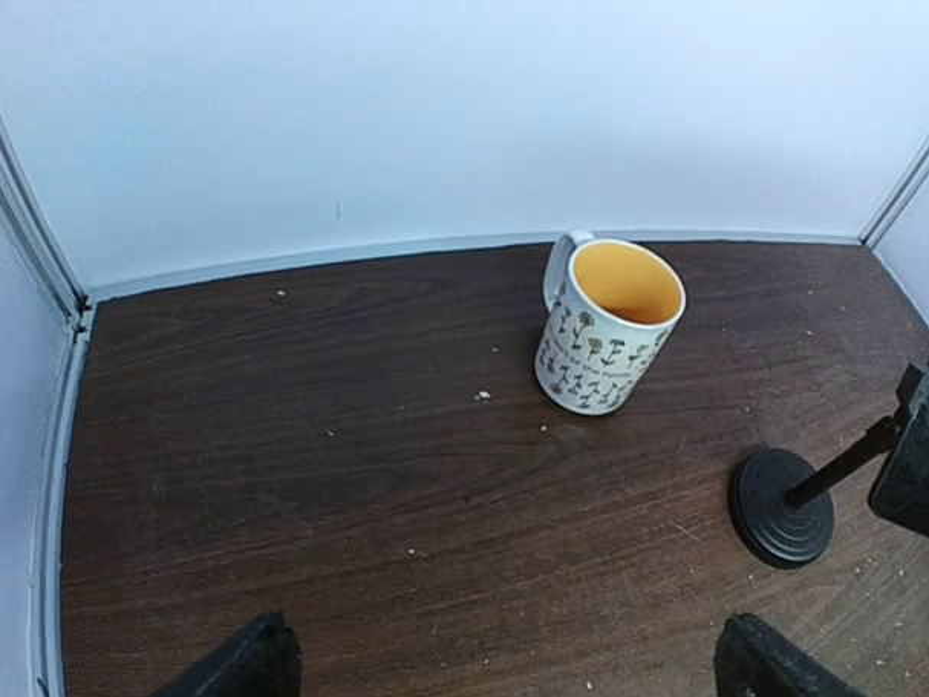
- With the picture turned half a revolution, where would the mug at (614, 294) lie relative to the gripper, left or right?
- left
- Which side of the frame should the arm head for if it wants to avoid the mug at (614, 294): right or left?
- left
